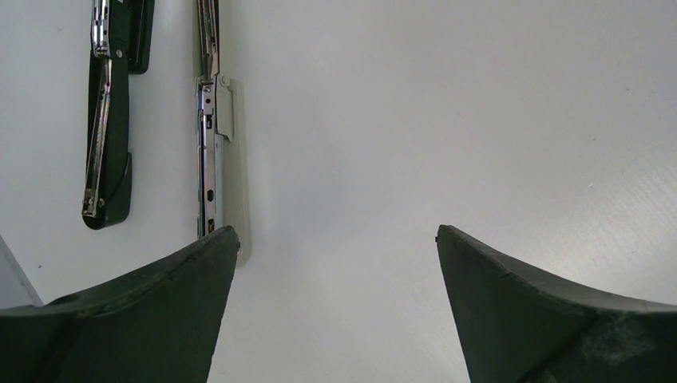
Robot, how far forward along the approach axis is the stapler at (120, 17) from your fingertips? No need to be exact.

20 cm

Does the stapler at (120, 17) appear on the left or right relative to the tool tip?

Left

